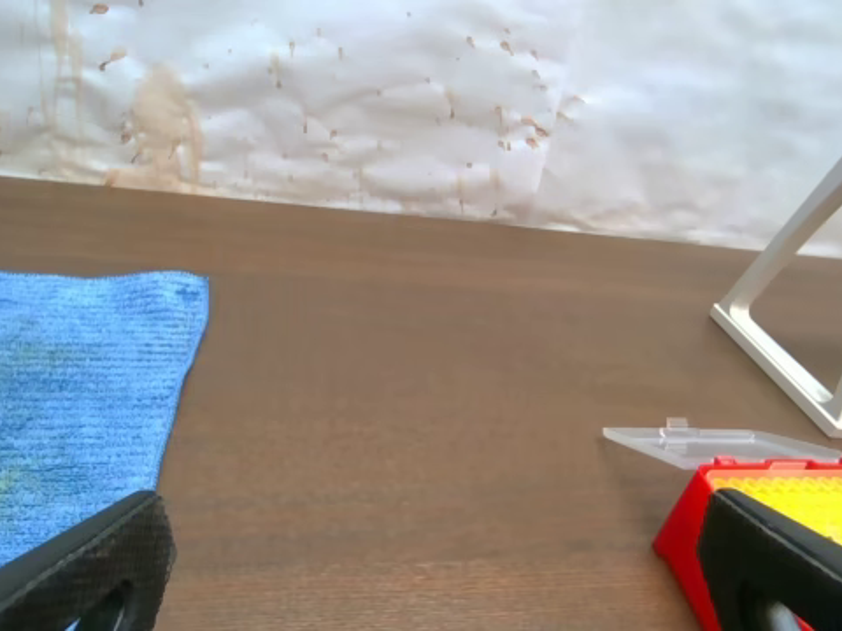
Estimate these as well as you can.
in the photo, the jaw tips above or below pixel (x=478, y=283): below
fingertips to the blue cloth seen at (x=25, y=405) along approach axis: 17.2 centimetres
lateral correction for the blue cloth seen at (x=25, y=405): left
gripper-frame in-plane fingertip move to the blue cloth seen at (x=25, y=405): 23.1 centimetres left / 10.9 centimetres down
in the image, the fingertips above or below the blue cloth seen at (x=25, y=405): below
